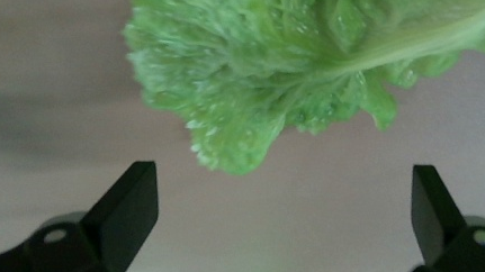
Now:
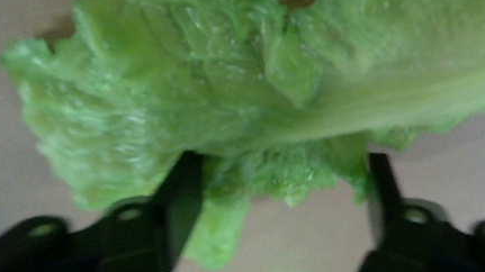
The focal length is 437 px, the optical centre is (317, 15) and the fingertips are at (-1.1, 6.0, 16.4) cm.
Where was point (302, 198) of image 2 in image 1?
[322, 129]
